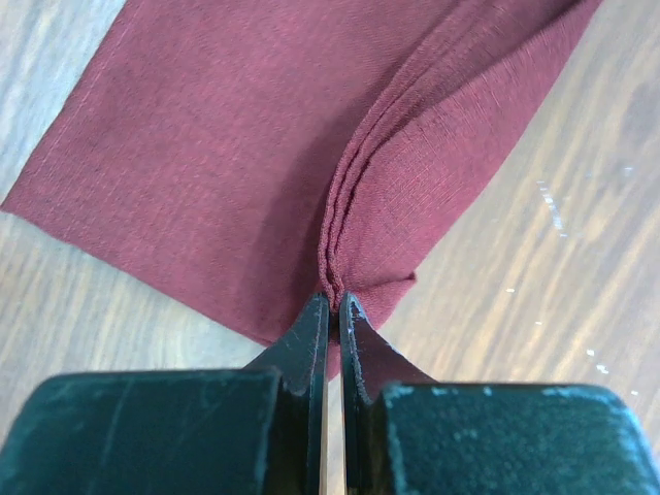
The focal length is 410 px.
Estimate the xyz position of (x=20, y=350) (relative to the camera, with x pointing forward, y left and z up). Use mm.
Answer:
(185, 147, -44)

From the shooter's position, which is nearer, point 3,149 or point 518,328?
point 3,149

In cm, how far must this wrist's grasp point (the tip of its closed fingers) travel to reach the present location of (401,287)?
6.0

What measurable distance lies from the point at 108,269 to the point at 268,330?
8.2 cm

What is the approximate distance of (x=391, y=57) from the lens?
19.9cm

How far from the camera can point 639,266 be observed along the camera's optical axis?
0.982 feet

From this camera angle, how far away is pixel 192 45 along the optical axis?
0.18 m

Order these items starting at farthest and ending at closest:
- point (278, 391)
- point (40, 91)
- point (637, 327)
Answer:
point (637, 327), point (40, 91), point (278, 391)

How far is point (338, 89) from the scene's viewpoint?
0.20 m

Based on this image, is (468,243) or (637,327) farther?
(637,327)

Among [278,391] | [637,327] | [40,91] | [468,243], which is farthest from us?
[637,327]

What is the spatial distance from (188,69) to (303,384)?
161mm

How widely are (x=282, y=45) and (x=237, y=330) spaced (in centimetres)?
14.1

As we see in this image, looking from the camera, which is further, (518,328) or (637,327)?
(637,327)

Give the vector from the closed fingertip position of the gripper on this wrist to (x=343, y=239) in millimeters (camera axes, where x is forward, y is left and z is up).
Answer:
(29, -4, 24)

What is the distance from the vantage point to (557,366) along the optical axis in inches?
11.58

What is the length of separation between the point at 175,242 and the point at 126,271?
0.089 ft

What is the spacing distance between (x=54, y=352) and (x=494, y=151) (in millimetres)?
235

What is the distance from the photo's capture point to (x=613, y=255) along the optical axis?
28.8cm

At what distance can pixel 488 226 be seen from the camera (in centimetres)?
25.0

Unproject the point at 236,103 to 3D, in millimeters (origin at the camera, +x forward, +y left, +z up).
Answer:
(185, 46, 69)

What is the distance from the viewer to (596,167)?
10.49 inches

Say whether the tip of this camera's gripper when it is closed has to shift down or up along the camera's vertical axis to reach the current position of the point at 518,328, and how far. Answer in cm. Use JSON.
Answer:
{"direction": "down", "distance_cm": 3.3}

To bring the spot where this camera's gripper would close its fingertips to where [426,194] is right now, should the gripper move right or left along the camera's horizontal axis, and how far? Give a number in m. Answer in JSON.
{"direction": "right", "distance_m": 0.044}

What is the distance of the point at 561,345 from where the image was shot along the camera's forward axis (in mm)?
291

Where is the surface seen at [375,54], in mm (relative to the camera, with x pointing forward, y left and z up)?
(198, -18, 98)

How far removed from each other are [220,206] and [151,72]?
64mm
